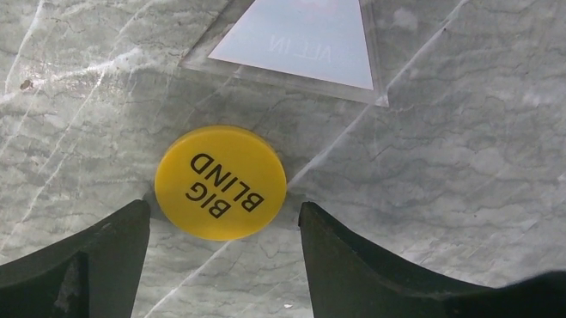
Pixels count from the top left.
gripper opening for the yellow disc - 2.0 inches
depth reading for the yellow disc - 5.5 inches
